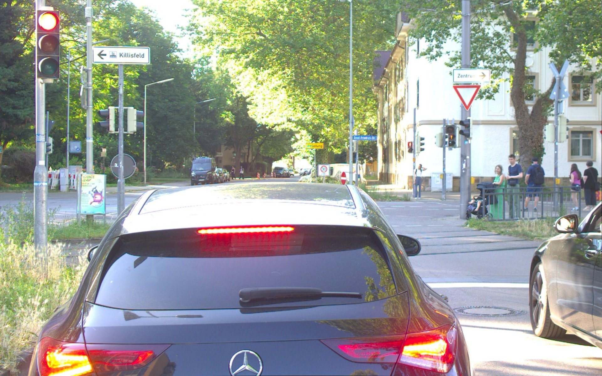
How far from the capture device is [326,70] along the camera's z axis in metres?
64.0

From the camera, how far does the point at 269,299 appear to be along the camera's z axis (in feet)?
12.5

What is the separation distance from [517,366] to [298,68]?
62488mm

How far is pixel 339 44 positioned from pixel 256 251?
58.8m

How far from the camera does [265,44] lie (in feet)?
203

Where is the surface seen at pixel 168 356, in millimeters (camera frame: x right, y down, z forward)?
(-436, 573, 3602)

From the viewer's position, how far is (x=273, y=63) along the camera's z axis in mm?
62701

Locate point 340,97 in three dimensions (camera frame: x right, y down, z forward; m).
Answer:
(2.56, -5.32, 66.32)

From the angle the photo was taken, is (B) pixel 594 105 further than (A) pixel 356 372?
Yes

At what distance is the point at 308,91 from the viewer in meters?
69.5

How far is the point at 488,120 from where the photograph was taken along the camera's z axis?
58.3 metres

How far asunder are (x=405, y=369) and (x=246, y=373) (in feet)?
1.81

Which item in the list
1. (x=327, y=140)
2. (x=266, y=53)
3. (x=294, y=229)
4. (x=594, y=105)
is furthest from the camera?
(x=327, y=140)

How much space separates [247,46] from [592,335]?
6471 cm

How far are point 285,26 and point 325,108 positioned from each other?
242 inches

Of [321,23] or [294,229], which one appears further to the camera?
[321,23]

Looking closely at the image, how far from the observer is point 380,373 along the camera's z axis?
3695mm

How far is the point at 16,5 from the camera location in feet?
212

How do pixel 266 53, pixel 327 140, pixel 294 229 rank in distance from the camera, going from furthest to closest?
pixel 327 140, pixel 266 53, pixel 294 229

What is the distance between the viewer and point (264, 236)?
4.09 m

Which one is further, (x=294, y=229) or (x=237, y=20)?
(x=237, y=20)

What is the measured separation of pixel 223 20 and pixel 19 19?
12.7m

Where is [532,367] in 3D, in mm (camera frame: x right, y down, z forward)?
(1741, 1357, 7995)
